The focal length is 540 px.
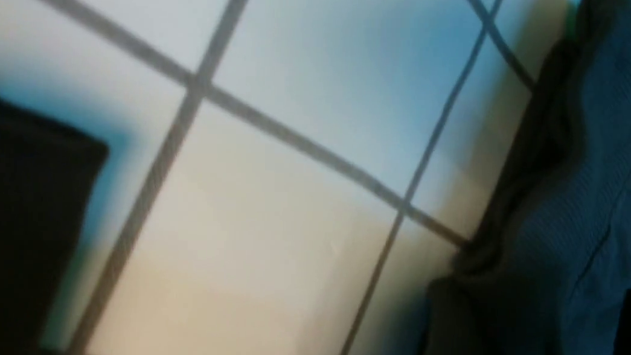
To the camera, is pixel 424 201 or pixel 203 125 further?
pixel 424 201

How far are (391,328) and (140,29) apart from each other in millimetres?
69

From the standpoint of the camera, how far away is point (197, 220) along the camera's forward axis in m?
0.07

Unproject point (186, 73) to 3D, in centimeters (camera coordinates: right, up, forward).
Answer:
(-1.6, 1.3, 6.9)

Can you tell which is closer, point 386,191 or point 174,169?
point 174,169

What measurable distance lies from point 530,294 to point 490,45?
0.05 meters

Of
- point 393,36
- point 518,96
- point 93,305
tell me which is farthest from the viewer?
point 518,96

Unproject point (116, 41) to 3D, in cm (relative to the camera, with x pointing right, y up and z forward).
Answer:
(-2.3, 1.6, 6.5)

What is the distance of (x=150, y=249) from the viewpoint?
0.233 feet

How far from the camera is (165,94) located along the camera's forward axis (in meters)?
0.07

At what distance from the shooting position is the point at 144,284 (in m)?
0.07

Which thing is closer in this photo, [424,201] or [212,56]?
[212,56]

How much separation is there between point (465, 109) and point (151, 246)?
6.5 cm

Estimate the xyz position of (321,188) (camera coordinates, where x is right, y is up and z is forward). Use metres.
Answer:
(0.001, -0.002, 0.087)

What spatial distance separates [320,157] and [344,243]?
16 mm

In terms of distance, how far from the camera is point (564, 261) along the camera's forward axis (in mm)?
107

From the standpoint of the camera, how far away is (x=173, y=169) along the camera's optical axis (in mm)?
72

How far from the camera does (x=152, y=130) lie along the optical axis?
69 mm

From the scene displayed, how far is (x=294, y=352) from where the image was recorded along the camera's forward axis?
9.0 centimetres

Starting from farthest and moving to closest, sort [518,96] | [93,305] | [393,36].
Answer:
1. [518,96]
2. [393,36]
3. [93,305]

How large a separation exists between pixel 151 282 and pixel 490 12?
79 mm

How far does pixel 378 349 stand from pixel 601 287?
0.245 feet

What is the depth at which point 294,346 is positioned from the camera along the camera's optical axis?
3.55 inches
